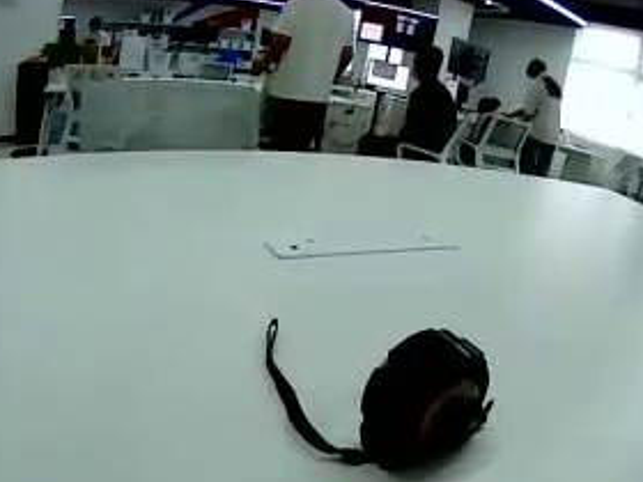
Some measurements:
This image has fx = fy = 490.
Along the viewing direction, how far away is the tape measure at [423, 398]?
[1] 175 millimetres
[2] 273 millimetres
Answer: 2
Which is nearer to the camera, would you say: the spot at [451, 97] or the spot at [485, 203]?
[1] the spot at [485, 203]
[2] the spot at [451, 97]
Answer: 1
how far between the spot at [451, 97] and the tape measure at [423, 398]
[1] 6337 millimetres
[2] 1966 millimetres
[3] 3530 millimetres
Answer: 3
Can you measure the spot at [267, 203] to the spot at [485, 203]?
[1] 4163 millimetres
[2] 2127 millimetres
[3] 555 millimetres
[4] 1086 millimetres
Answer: 3
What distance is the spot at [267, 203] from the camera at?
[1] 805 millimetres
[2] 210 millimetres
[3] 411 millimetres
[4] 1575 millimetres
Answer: 1
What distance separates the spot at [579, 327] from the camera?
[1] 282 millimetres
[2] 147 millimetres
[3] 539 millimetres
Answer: 3
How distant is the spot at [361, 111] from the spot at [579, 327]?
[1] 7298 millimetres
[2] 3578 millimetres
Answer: 2
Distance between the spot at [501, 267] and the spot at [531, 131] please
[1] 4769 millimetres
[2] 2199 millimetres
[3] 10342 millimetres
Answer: 1
